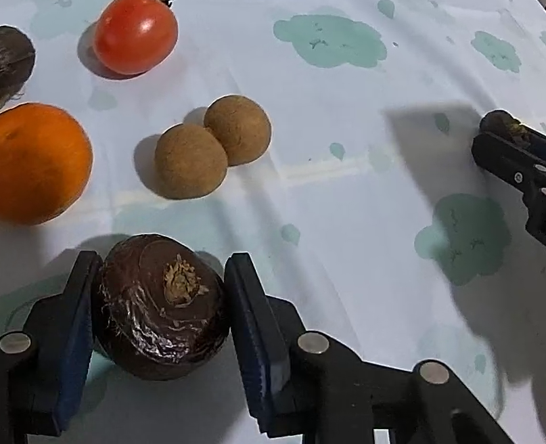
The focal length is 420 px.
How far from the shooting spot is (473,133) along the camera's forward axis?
8.68 inches

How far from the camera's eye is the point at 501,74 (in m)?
0.272

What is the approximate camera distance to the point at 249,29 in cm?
18.9

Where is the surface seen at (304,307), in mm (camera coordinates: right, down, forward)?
(11, 29, 142)

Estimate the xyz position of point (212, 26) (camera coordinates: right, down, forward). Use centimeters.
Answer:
(-2.6, -9.3, 18.2)

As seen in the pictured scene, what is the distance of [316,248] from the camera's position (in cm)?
15.3

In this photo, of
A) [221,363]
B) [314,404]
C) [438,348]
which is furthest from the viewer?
[438,348]

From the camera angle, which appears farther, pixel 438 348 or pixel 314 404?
pixel 438 348

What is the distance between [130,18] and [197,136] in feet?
0.180

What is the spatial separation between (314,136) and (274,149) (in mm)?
21

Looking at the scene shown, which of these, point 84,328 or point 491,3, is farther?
point 491,3

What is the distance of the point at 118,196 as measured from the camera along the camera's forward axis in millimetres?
134

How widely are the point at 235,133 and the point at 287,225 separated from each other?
0.038 m

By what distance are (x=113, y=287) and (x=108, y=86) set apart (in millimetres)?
92

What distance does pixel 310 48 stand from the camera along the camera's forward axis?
19.8 cm

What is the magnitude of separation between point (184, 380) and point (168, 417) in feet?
0.043

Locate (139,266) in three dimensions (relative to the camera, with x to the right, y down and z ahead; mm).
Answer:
(-32, 11, 98)

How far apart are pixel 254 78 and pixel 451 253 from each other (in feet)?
0.389

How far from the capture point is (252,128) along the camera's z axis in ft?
0.463

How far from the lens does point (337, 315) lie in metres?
0.146

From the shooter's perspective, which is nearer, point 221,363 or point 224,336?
point 224,336

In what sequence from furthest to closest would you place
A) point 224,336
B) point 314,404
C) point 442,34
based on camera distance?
point 442,34 > point 224,336 > point 314,404

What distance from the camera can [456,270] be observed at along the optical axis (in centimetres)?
17.5
